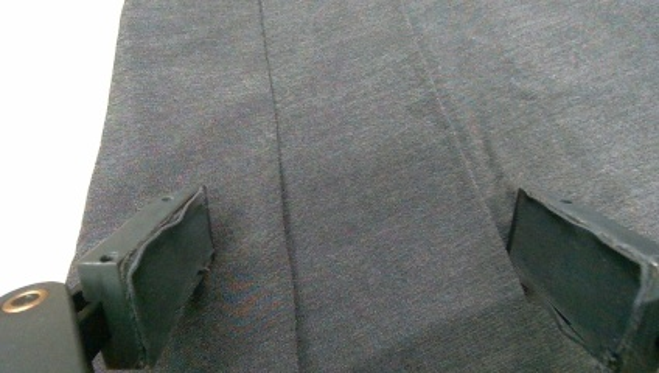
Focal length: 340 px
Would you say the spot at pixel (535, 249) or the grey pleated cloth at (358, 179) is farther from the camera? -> The grey pleated cloth at (358, 179)
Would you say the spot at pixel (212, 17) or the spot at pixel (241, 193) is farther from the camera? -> The spot at pixel (212, 17)
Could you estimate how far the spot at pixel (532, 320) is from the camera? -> 90 mm
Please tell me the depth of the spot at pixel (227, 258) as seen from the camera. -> 98 mm
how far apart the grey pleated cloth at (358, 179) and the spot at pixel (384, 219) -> 15 mm
